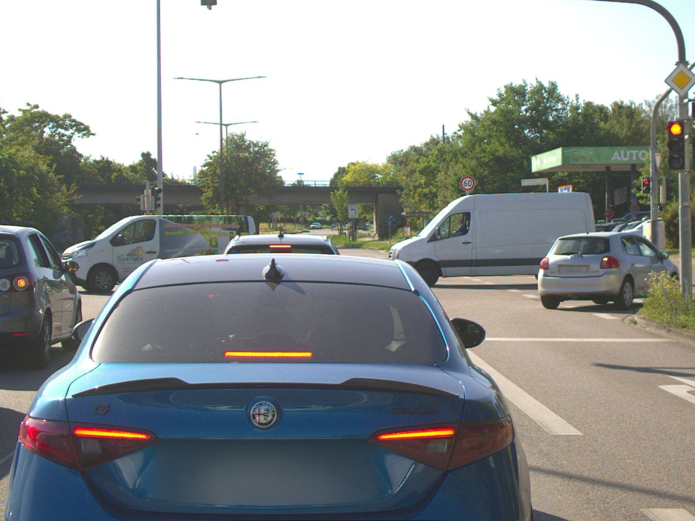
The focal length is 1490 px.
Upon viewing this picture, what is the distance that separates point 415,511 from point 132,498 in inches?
34.7

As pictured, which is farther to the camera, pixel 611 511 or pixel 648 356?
pixel 648 356

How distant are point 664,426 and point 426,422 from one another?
310 inches

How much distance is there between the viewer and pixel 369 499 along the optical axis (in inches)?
182

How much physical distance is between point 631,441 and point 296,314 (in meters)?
6.34

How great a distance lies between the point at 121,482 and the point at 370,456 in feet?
2.56

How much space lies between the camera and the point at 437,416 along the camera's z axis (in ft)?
15.3

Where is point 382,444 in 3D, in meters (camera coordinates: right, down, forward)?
(0.11, 0.56, 4.59)

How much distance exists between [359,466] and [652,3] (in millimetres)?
21237

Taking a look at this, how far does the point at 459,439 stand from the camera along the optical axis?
4.68 metres

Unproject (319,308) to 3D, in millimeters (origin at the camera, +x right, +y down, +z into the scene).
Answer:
(-98, 164, 5129)

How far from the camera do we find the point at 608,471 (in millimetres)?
9634

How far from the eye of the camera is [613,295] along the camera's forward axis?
93.3ft

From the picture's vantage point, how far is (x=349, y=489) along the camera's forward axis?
4.61 meters

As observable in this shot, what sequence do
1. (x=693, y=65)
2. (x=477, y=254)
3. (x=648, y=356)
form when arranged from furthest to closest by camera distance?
1. (x=477, y=254)
2. (x=693, y=65)
3. (x=648, y=356)

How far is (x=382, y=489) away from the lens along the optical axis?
4648 millimetres

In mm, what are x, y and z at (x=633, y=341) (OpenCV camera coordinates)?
(3997, 1122, 20800)

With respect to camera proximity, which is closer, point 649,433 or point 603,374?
point 649,433

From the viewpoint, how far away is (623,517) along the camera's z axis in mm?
8170

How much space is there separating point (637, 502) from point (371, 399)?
435 centimetres

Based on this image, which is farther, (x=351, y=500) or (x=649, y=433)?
(x=649, y=433)

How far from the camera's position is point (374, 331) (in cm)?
516

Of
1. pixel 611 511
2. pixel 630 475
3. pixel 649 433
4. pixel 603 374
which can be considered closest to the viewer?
pixel 611 511
